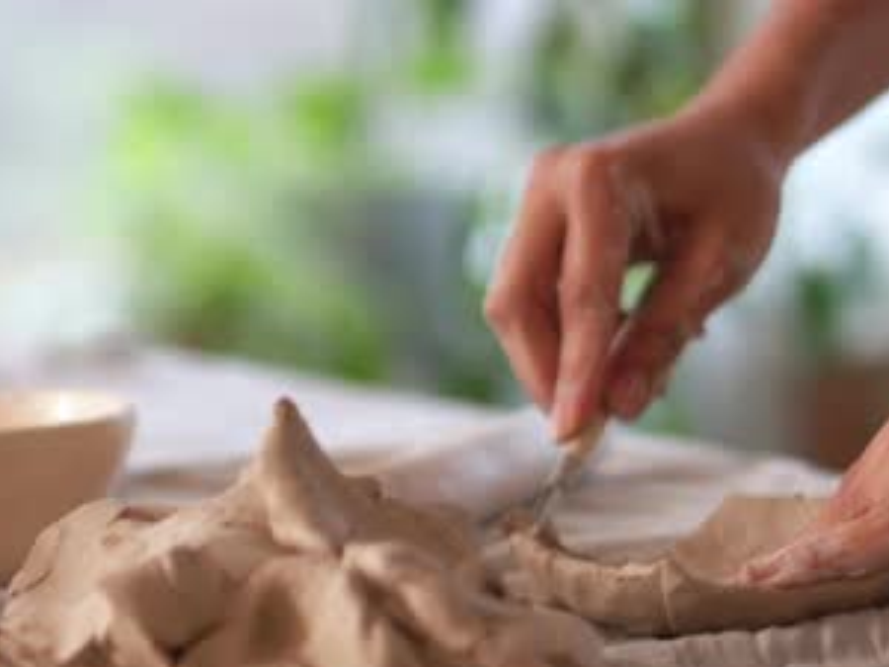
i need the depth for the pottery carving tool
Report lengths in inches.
About 47.0 inches

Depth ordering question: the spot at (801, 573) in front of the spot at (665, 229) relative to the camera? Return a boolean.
True

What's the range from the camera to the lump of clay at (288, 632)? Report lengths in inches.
About 35.4 inches

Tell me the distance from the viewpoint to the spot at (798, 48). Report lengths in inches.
About 50.2 inches

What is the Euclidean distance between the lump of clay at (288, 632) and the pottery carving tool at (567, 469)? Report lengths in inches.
About 12.1 inches

